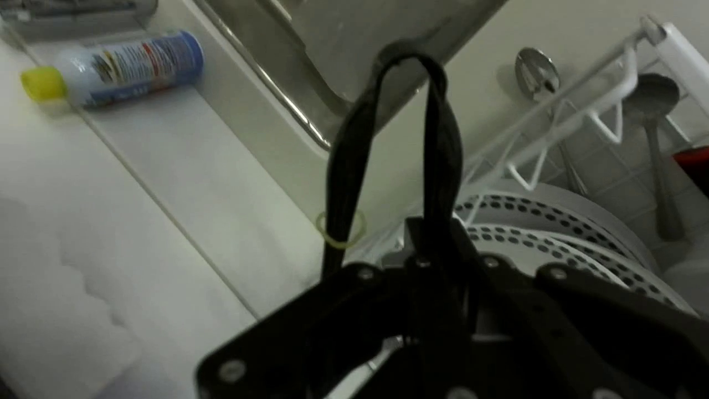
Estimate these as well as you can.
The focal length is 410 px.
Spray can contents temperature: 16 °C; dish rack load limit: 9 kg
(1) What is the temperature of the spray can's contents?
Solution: 16 °C
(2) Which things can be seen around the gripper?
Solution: Spray can, sink, dish rack, plates, spoons
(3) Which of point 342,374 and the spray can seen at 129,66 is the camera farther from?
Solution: the spray can seen at 129,66
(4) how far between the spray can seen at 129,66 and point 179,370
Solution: 33 cm
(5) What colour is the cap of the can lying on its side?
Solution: Yellow
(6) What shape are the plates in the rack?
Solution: Round
